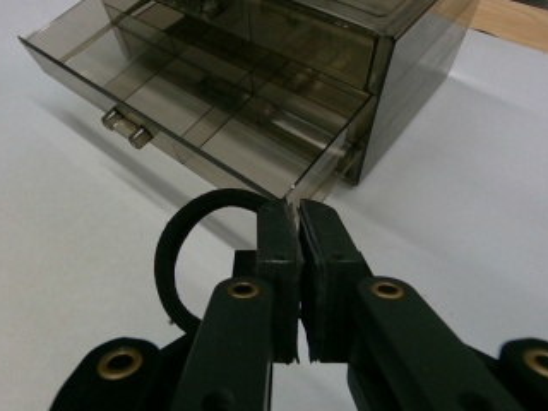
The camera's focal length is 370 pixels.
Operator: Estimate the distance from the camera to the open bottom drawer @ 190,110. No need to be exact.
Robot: 28 centimeters.
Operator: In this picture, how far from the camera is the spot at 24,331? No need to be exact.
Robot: 20 centimeters.
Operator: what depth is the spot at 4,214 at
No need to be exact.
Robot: 24 centimeters.
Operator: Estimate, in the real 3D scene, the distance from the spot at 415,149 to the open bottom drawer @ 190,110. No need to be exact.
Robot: 16 centimeters.
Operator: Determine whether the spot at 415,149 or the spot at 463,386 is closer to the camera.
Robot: The spot at 463,386.
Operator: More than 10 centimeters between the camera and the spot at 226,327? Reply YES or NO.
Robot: NO.
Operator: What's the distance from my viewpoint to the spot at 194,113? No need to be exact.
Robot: 28 centimeters.
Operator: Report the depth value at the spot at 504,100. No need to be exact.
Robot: 27 centimeters.
